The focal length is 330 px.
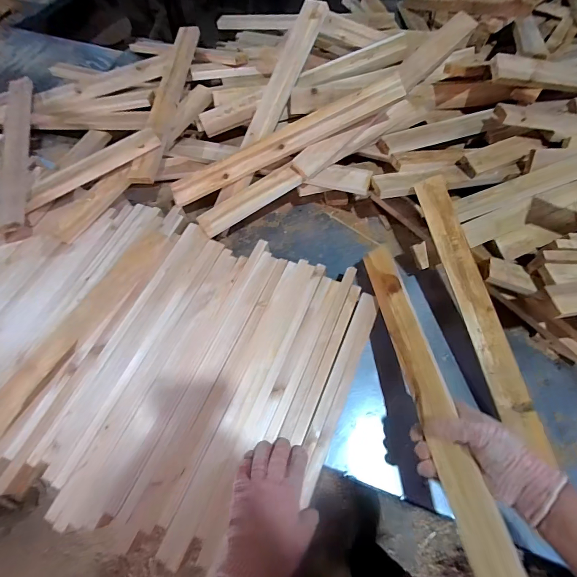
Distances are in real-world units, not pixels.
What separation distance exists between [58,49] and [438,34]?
1178 mm

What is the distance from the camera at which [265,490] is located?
0.437m

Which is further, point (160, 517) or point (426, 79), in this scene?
point (426, 79)

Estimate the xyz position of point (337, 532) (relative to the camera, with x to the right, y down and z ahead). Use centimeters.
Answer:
(16.0, 80.5, 109.2)

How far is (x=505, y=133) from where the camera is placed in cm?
75.1

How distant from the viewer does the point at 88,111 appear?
864 millimetres

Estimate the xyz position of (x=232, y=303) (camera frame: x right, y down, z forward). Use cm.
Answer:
(-10.5, 2.9, 62.2)

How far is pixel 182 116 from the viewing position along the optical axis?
77.9 cm

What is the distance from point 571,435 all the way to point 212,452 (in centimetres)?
60.0

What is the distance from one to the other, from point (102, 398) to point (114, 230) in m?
0.352

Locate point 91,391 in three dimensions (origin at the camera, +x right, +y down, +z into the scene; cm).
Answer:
(-32.9, 17.2, 55.5)

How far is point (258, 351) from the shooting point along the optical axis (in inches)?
22.95

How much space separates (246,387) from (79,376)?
11.31 inches

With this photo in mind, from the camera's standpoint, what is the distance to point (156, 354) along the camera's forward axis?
58.1cm

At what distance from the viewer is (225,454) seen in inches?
20.06

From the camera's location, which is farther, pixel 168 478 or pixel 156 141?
pixel 156 141

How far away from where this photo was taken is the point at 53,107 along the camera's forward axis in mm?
849

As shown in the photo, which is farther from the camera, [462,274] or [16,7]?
[16,7]

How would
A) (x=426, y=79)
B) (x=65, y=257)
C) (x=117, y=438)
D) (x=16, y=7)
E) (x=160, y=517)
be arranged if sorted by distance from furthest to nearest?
(x=16, y=7), (x=426, y=79), (x=65, y=257), (x=117, y=438), (x=160, y=517)

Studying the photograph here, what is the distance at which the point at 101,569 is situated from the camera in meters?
1.092

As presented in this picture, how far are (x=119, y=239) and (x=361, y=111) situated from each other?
0.560 m

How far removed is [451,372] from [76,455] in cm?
64.8

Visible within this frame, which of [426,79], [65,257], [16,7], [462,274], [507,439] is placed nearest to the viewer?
[507,439]
